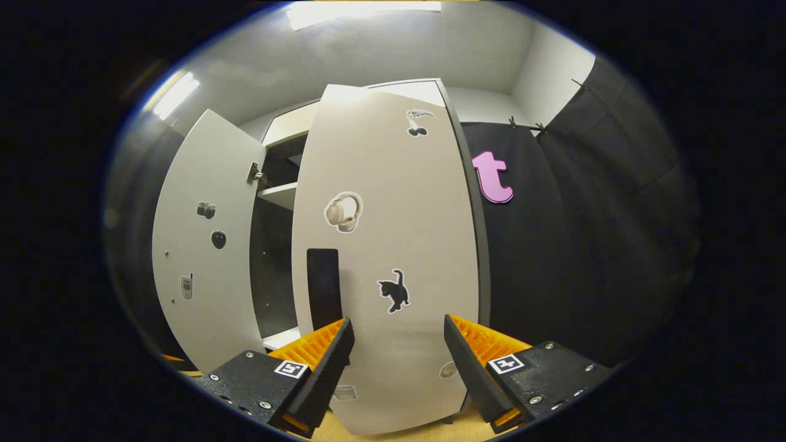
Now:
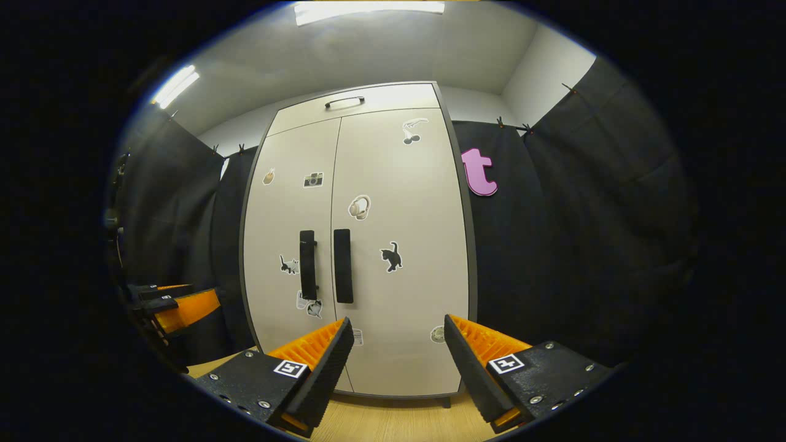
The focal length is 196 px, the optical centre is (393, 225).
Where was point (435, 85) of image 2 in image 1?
[439, 82]
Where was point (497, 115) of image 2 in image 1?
[508, 115]
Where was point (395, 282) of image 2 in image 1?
[395, 315]
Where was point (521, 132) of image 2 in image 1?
[534, 133]
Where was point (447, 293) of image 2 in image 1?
hidden
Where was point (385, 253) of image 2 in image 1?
[386, 286]
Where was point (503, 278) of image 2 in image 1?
[520, 292]
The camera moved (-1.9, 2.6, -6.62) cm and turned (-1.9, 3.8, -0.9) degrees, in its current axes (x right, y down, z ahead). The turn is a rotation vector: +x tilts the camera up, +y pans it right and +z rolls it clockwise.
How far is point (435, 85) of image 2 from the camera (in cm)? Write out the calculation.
Match in image 1: (439, 82)
Lens distortion: too large to triangulate
Estimated depth ≈ 40.6 cm
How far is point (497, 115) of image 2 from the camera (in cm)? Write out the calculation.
Match in image 1: (508, 115)
Lens distortion: too large to triangulate
Estimated depth ≈ 127.0 cm
